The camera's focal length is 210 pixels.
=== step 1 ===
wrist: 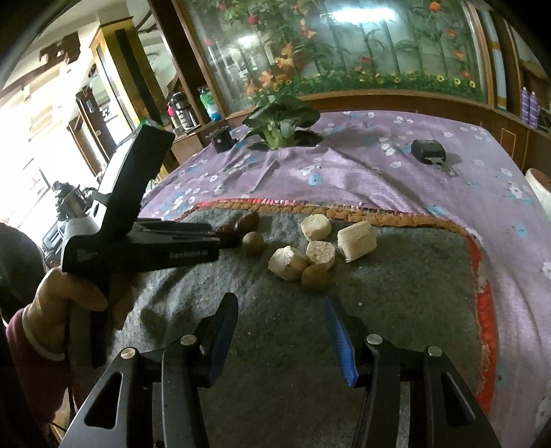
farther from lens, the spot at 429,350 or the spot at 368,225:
the spot at 368,225
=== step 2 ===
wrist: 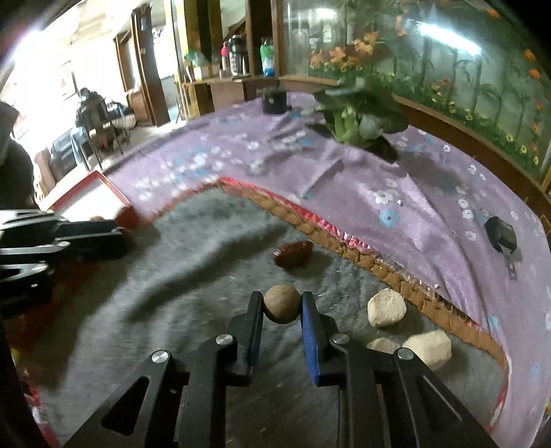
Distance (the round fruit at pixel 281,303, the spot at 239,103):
160.9 centimetres
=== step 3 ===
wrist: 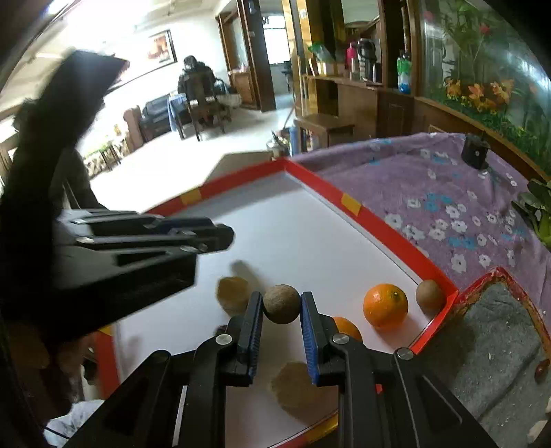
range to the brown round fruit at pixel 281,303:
10.9 centimetres
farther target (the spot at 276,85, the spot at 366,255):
the spot at 276,85
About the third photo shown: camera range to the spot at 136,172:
232.1 centimetres
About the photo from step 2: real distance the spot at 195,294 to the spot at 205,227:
7.0 centimetres
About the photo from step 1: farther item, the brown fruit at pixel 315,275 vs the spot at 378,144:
the spot at 378,144
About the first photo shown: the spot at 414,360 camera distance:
6.2 centimetres
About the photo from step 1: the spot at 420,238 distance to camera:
16.0 centimetres
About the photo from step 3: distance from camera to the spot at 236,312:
14.9 centimetres
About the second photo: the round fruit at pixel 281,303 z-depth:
10.8 centimetres
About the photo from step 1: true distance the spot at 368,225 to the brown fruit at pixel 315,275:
6.1 centimetres
